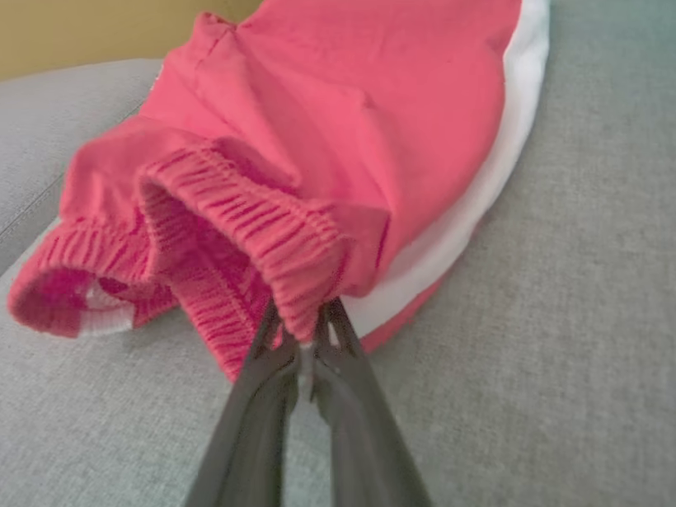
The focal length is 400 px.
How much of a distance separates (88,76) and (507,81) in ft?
2.00

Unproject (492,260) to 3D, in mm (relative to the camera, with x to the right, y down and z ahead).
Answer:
(52, 2, 140)

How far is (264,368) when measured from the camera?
77 millimetres

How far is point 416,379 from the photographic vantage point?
11.7cm

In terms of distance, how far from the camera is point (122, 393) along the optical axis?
137mm

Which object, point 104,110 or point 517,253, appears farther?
point 104,110

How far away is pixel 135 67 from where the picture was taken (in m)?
0.55

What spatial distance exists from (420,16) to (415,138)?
0.329ft

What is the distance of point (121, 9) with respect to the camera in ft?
2.01

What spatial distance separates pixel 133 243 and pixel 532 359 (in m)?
0.12

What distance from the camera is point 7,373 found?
164mm

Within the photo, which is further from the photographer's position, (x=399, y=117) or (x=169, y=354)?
(x=399, y=117)

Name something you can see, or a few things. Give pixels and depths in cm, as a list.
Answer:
- red shorts [352, 115]: 17.5 cm

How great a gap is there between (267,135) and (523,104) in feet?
0.37

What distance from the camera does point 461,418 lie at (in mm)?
108

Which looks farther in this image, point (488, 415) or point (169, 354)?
point (169, 354)

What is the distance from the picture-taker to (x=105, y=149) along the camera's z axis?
13.9cm

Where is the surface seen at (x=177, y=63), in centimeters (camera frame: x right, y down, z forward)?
(-8.4, -10.0, 20.6)
